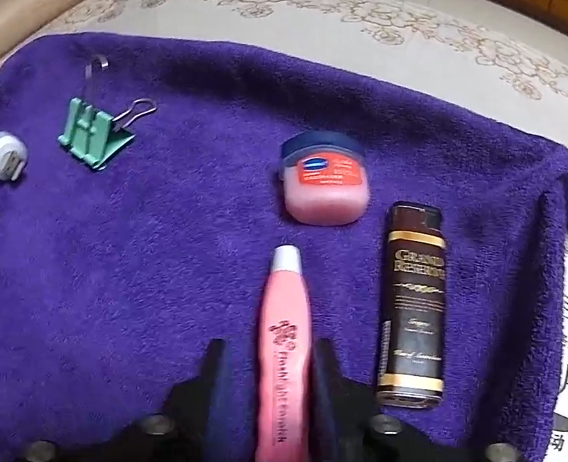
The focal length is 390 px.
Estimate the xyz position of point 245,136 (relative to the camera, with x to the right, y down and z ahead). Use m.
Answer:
(-0.019, -0.047, 0.186)

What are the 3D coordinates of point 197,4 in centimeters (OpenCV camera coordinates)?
(-7.7, -20.9, 30.6)

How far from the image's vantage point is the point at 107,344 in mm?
127

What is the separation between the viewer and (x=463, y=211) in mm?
149

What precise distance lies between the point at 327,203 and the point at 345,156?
23 millimetres

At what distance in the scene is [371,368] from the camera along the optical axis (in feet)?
0.40

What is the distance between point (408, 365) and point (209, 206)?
10.1 centimetres

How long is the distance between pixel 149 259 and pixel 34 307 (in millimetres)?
55

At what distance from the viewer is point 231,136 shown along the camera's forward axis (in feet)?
0.61

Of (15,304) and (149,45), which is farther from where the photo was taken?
(149,45)

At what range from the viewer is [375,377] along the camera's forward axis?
0.12 meters

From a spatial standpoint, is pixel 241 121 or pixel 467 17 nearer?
pixel 241 121

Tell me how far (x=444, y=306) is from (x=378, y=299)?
0.02 m

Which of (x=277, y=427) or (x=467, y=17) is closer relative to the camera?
(x=277, y=427)

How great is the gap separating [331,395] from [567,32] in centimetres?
201.9

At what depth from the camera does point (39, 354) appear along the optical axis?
12.4 centimetres

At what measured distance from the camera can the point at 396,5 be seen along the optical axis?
303 millimetres

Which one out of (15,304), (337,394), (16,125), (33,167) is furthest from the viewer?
(16,125)

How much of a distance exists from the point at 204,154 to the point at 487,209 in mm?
130

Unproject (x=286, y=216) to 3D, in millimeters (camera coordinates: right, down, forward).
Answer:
(1, -6, 157)

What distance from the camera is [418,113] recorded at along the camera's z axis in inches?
6.18

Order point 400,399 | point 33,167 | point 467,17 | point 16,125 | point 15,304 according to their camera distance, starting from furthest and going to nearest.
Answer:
point 467,17 → point 16,125 → point 33,167 → point 15,304 → point 400,399

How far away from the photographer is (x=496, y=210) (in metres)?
0.14
